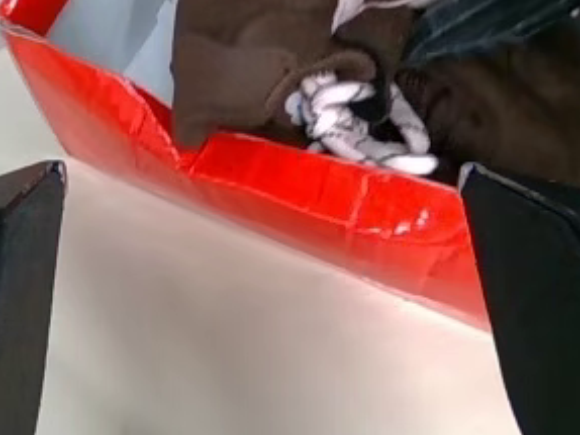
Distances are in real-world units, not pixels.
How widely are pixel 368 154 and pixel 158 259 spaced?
0.084 meters

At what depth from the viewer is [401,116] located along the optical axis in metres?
0.239

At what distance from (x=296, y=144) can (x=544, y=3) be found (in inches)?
2.95

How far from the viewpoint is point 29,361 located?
7.9cm

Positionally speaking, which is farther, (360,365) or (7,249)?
(360,365)

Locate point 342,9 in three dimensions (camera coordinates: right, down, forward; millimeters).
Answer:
(15, -62, 236)

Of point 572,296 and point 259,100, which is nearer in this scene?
point 572,296

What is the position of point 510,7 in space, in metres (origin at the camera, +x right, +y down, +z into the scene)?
(0.055, -0.053, 0.205)

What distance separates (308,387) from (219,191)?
7.5cm

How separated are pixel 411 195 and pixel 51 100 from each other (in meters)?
0.112

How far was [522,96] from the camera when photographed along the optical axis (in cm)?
23.3

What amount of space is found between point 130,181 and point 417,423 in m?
0.122

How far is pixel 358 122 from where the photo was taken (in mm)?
236

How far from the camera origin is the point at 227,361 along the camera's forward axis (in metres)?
0.261

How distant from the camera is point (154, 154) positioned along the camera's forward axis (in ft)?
0.729

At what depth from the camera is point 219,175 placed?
21.0 cm

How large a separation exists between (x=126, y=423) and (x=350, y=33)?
0.139m

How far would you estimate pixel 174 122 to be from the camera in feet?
0.688

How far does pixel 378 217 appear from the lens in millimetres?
200

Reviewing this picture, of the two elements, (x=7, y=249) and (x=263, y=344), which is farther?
(x=263, y=344)

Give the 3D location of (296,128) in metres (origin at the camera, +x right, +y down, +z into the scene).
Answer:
(0.002, -0.026, 0.229)
